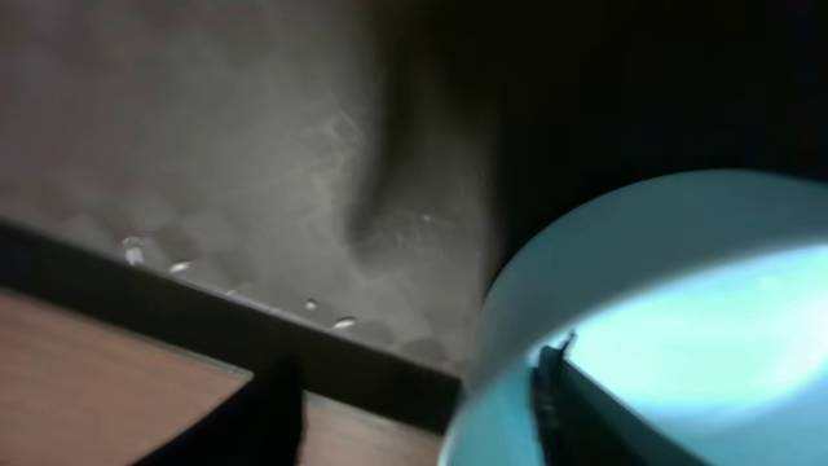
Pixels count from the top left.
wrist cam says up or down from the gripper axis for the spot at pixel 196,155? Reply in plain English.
To point right at the spot at pixel 196,155, the image-frame shift for the gripper is up.

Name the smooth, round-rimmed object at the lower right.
A cup or bowl

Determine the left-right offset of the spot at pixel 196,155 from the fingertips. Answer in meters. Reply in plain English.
Laterally, the spot at pixel 196,155 lies away from the gripper tips by 0.054 m to the left.

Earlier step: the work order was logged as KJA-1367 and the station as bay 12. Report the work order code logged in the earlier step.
The work order code was KJA-1367.

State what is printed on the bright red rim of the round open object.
The rim is pale blue, not red, and no print is visible.

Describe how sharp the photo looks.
Blurry and soft overall

